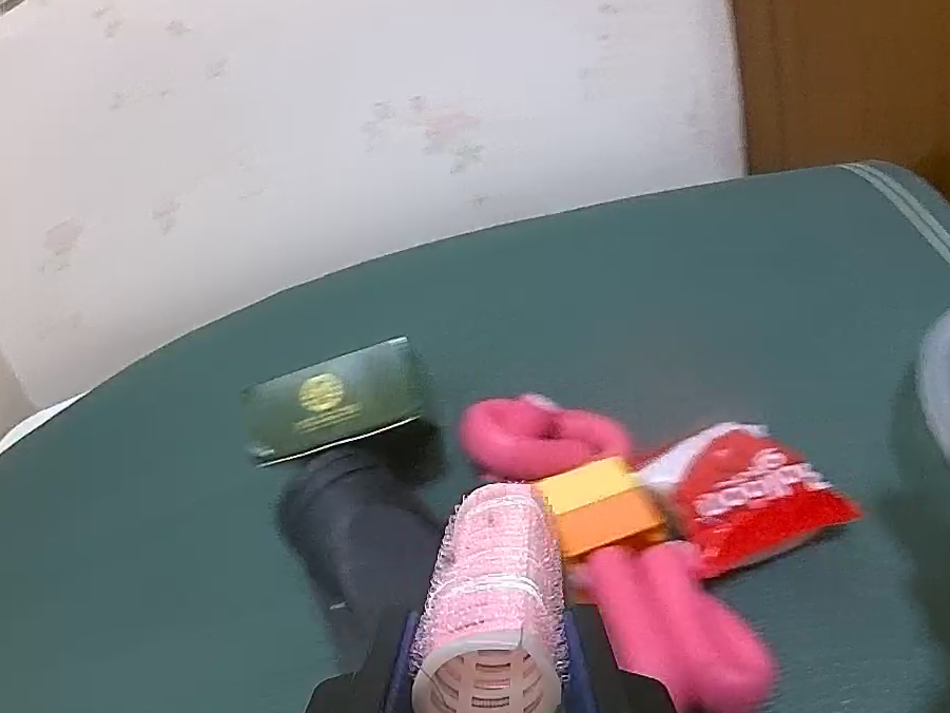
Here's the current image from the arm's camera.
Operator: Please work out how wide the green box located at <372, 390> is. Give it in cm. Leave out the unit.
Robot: 3.0
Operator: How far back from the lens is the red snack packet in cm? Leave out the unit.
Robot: 19.5
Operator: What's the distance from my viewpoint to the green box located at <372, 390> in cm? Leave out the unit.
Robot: 22.3
